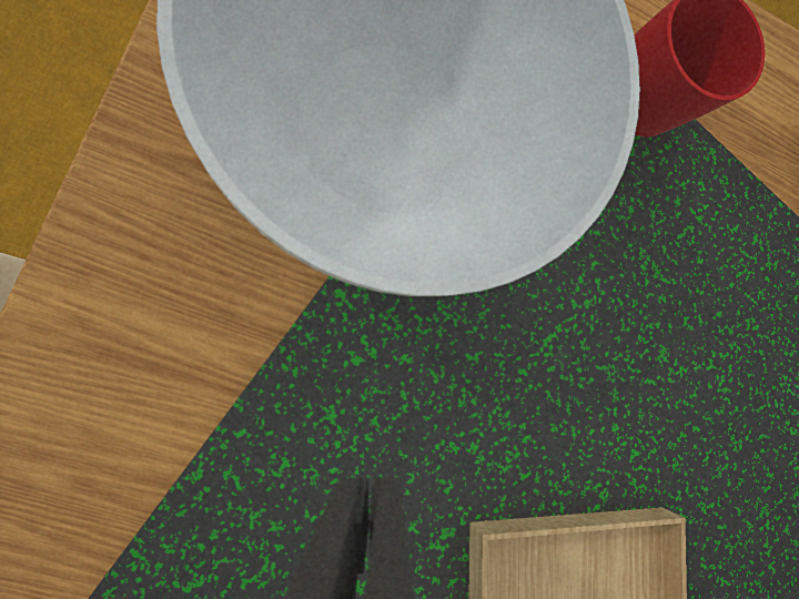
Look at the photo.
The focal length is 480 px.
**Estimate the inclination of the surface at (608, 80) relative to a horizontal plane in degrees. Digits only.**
82

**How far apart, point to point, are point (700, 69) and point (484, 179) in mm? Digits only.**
129

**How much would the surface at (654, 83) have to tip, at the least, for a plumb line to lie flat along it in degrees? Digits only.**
1

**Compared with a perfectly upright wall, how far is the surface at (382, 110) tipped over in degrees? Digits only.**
90

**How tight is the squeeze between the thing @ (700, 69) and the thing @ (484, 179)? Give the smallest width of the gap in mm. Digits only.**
41

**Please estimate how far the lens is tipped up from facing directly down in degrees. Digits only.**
15

